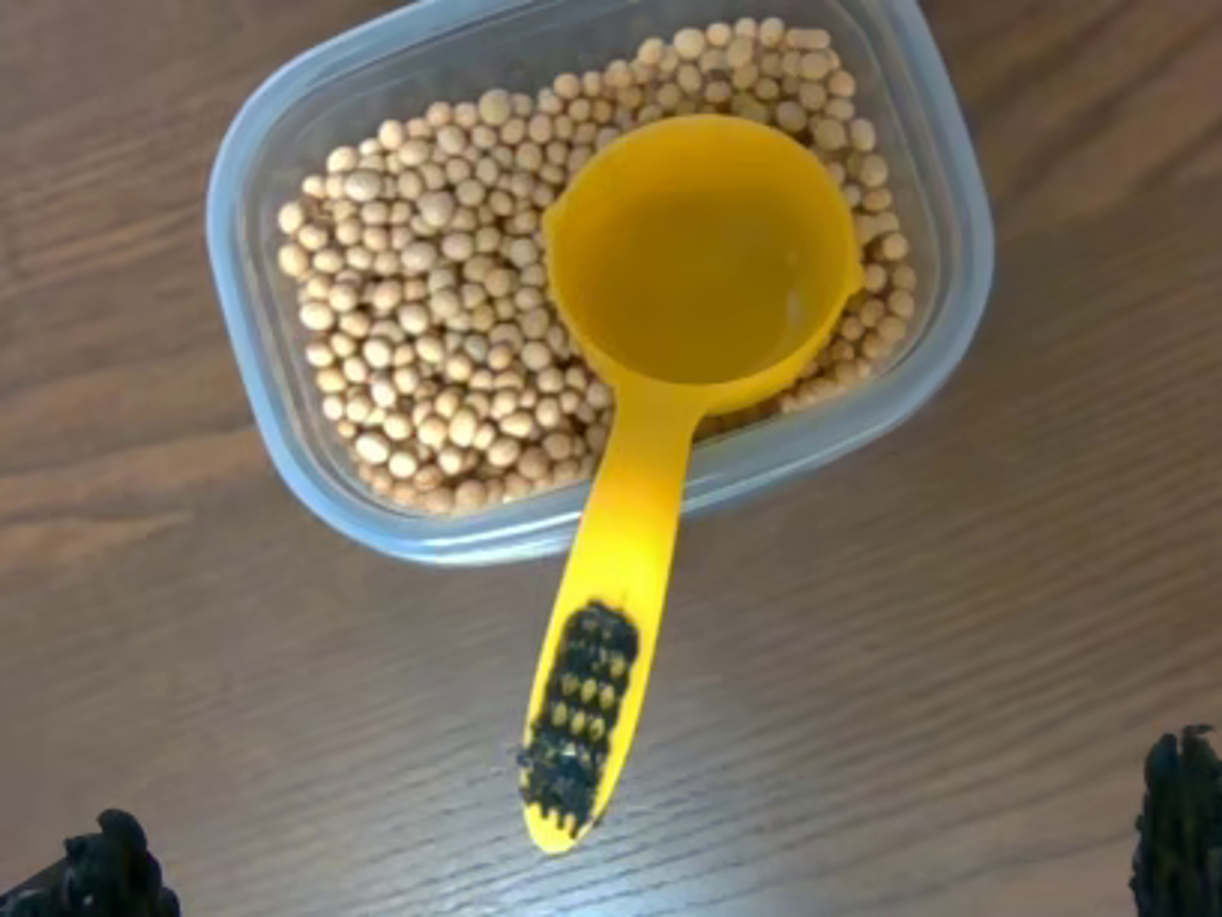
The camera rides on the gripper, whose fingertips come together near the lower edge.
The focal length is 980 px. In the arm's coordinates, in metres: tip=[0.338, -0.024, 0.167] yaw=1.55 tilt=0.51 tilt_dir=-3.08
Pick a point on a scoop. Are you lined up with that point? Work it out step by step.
Scoop: pixel (687, 271)
Spot straight below the gripper: (638, 755)
Error right in the picture ~ 0.010 m
Error up in the picture ~ 0.105 m
Picture right, in the arm's axes = (cos(yaw), sin(yaw)) = (cos(1.55), sin(1.55)) = (0.021, 1.000)
Picture up, in the arm's axes = (-sin(yaw), cos(yaw)) = (-1.000, 0.021)
Move = error right * picture right + error up * picture up = 0.010 * (0.021, 1.000) + 0.105 * (-1.000, 0.021) = (-0.105, 0.012) m
Goal = tip + move = (0.338, -0.024) + (-0.105, 0.012) = (0.233, -0.012) m
Length of the move = sqrt((-0.105)**2 + 0.012**2) = 0.106 m
Lined up (within 0.02 m)? 0.106 >= 0.02, so no
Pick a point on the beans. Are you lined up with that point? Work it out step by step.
Beans: pixel (417, 331)
Spot straight below the gripper: (638, 755)
Error right in the picture ~ -0.053 m
Error up in the picture ~ 0.092 m
Picture right, in the arm's axes = (cos(yaw), sin(yaw)) = (cos(1.55), sin(1.55)) = (0.021, 1.000)
Picture up, in the arm's axes = (-sin(yaw), cos(yaw)) = (-1.000, 0.021)
Move = error right * picture right + error up * picture up = -0.053 * (0.021, 1.000) + 0.092 * (-1.000, 0.021) = (-0.093, -0.051) m
Goal = tip + move = (0.338, -0.024) + (-0.093, -0.051) = (0.245, -0.075) m
Length of the move = sqrt((-0.093)**2 + (-0.051)**2) = 0.106 m
Lined up (within 0.02 m)? 0.106 >= 0.02, so no
